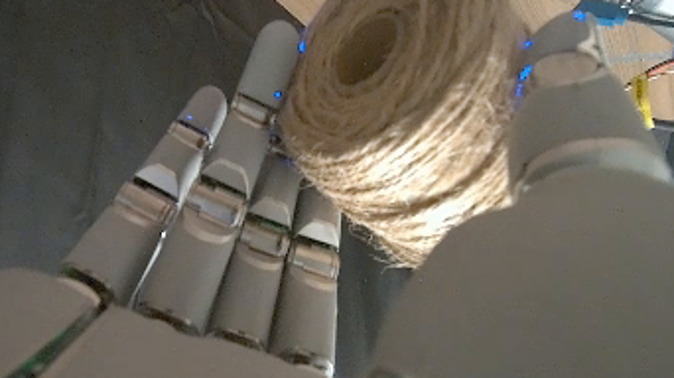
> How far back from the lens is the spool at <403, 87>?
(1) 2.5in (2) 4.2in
(2) 4.2in
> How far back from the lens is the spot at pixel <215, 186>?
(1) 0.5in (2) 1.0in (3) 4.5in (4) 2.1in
(3) 4.5in
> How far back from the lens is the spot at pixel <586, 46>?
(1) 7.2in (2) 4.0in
(2) 4.0in
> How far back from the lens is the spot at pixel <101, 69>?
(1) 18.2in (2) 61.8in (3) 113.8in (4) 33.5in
(1) 18.2in
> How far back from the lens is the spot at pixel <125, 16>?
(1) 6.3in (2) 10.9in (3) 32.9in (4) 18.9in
(4) 18.9in
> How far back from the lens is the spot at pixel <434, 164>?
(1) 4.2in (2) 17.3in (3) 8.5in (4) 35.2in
(1) 4.2in
